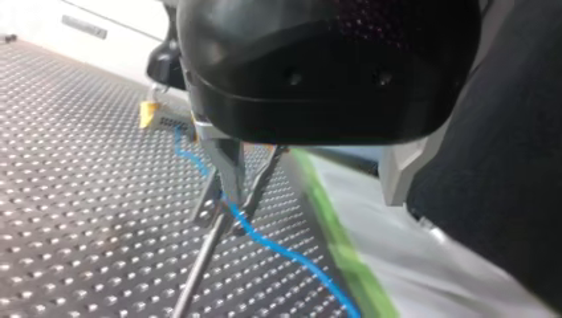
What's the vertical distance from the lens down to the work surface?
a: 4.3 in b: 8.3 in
b
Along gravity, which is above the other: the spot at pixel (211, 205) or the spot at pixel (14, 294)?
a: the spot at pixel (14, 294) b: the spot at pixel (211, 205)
b
